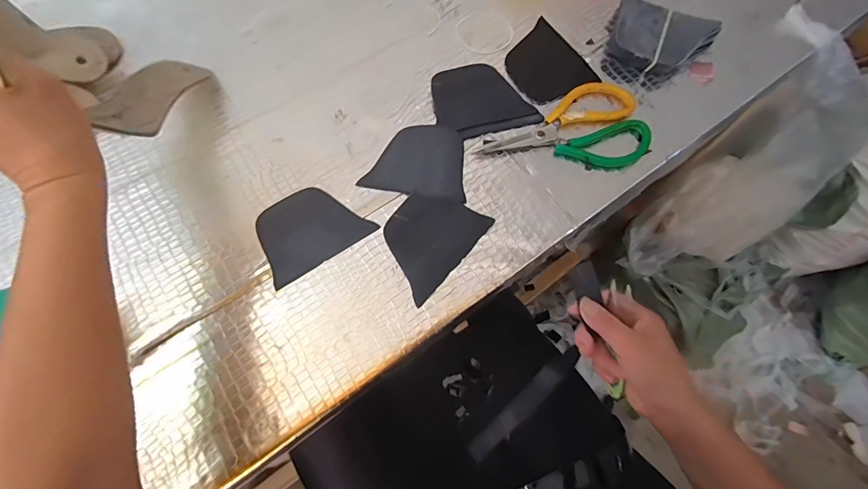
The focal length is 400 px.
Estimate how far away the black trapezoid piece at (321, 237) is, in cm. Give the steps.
Edges: (274, 289), (380, 226)
Actual span ≈ 13.1 cm
Span in pixels = √((380 - 274)² + (289 - 226)²) = 123 px
Depth = focal length · actual span / span in pixels = 400 · 13.1 / 123 = 42.6 cm
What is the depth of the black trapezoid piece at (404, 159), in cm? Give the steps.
Edges: (356, 183), (466, 199)
Actual span ≈ 12.4 cm
Span in pixels = √((466 - 356)² + (199 - 183)²) = 111 px
Depth = focal length · actual span / span in pixels = 400 · 12.4 / 111 = 44.7 cm
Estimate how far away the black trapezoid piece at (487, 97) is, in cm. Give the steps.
Edges: (437, 124), (530, 104)
Actual span ≈ 11.4 cm
Span in pixels = √((530 - 437)² + (124 - 104)²) = 95 px
Depth = focal length · actual span / span in pixels = 400 · 11.4 / 95 = 48.0 cm
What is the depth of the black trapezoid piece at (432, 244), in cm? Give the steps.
Edges: (492, 218), (415, 305)
Actual span ≈ 12.2 cm
Span in pixels = √((492 - 415)² + (305 - 218)²) = 116 px
Depth = focal length · actual span / span in pixels = 400 · 12.2 / 116 = 42.1 cm
